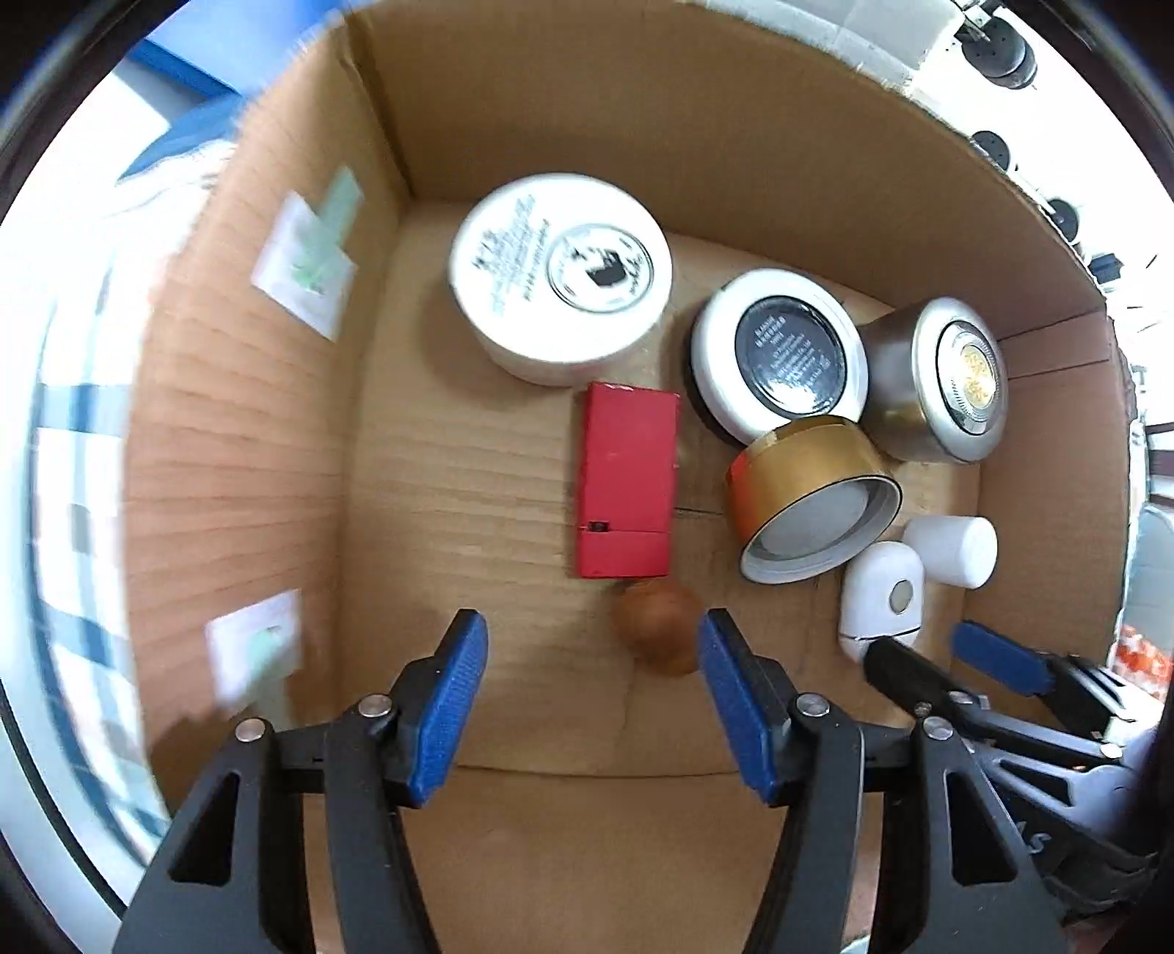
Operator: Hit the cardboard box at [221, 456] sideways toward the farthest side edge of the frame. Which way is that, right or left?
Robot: Right.
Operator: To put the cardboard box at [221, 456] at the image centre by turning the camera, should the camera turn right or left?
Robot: Left.
